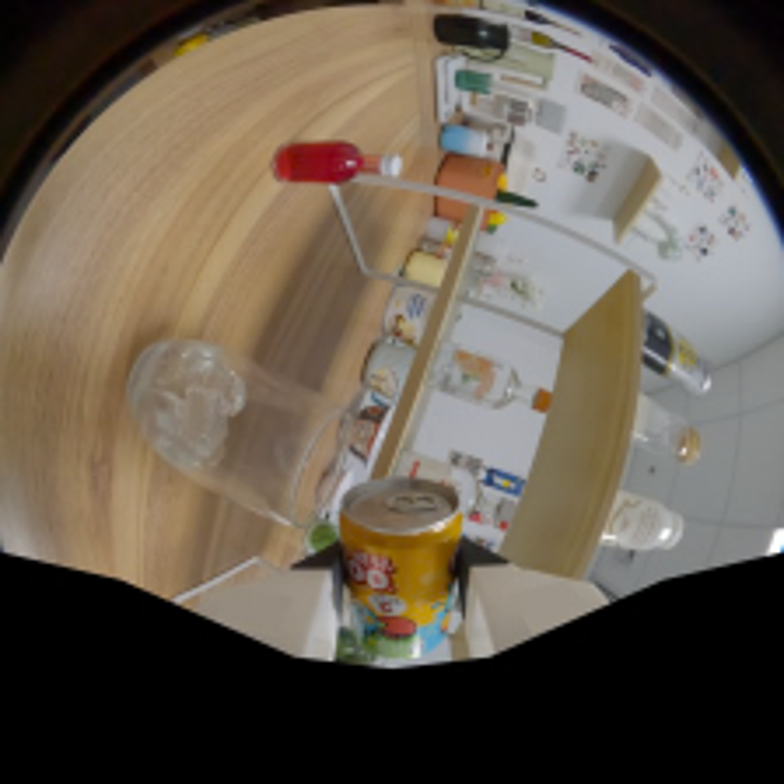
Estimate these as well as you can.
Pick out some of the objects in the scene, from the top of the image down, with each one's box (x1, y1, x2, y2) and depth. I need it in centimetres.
red bottle: [273, 140, 402, 186], 16.5 cm
terracotta pot: [434, 154, 504, 220], 57.3 cm
yellow cup: [402, 252, 448, 287], 63.8 cm
clear glass cup: [126, 340, 354, 528], 11.1 cm
clear glass bottle: [427, 343, 553, 413], 21.2 cm

